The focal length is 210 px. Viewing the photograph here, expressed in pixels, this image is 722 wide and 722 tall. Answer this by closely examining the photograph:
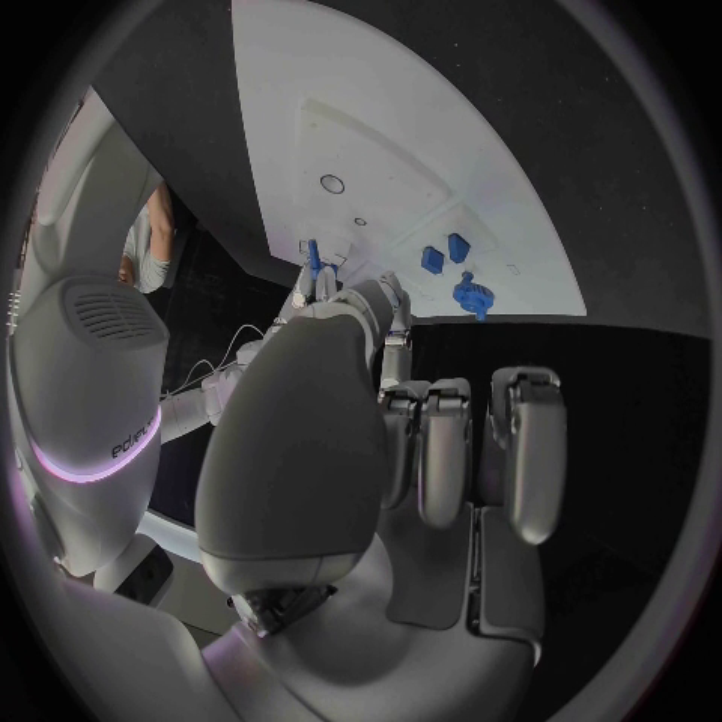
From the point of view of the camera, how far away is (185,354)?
1.263 meters

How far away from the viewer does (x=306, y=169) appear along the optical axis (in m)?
0.133

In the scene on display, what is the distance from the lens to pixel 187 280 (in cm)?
121.8

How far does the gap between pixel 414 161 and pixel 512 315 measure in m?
0.268

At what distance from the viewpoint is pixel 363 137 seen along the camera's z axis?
9.8 cm

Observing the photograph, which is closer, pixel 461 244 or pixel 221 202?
pixel 461 244

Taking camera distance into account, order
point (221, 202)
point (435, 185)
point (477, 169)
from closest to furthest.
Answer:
point (477, 169) → point (435, 185) → point (221, 202)

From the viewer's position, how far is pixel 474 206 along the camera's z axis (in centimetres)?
12.4

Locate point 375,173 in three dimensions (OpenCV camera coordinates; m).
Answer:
(0.010, -0.110, 0.123)

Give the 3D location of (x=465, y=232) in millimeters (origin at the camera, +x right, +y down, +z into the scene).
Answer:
(89, -90, 148)

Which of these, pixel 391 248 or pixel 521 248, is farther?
pixel 391 248

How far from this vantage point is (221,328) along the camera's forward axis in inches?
52.37

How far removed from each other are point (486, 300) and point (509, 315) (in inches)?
3.25

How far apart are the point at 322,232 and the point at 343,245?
0.030 meters

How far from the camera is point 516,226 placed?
0.399ft

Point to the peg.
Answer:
(313,260)

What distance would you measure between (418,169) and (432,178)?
11 mm

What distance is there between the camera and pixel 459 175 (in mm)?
106
